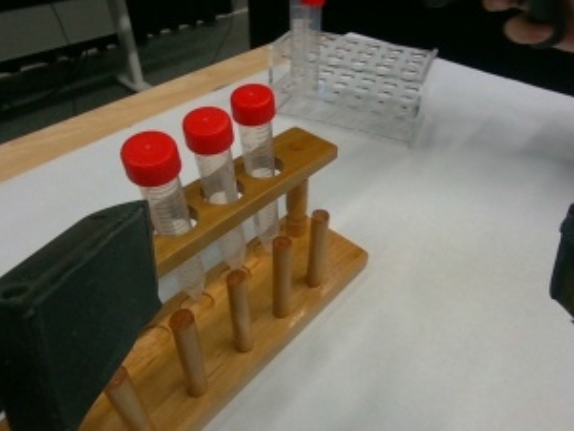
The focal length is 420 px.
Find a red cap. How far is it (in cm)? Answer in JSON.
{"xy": [149, 157], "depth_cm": 15.3}
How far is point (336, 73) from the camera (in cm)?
39.4
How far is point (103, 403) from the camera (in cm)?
19.6
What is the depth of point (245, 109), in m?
0.19
